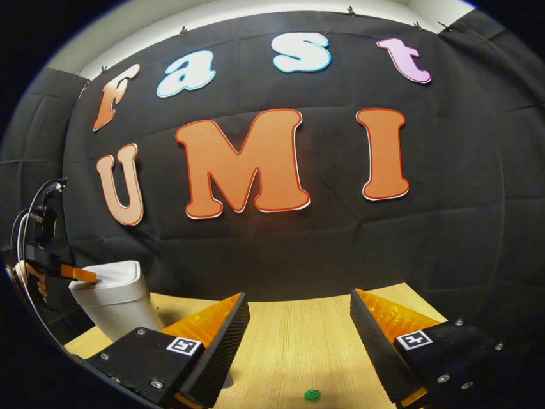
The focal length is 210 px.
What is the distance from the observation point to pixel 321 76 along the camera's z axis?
0.42 meters

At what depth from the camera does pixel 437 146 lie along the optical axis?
0.43 m

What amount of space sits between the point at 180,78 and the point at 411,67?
70.1cm

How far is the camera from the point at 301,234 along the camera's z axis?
494 mm

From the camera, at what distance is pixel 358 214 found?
47.7cm

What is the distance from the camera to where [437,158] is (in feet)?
1.44

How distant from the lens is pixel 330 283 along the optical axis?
526 millimetres

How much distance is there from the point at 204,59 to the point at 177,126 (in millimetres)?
248

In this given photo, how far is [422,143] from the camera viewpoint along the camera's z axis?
43.5cm

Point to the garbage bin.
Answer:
[119, 304]

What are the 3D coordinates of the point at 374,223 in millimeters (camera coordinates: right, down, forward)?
(261, 56, 480)

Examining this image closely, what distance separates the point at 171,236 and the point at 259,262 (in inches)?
10.14

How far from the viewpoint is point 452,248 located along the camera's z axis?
0.46m

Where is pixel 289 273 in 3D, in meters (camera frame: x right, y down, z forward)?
(0.042, 0.211, 0.522)

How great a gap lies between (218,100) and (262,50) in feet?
0.71
